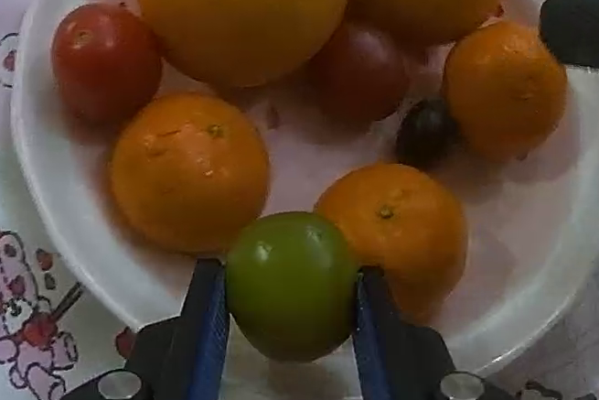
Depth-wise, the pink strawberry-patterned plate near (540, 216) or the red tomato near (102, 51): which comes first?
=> The red tomato
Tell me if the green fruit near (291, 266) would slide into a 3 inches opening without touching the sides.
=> Yes
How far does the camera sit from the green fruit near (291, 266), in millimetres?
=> ~113 millimetres
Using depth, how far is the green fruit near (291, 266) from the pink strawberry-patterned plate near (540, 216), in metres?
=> ~0.100 metres
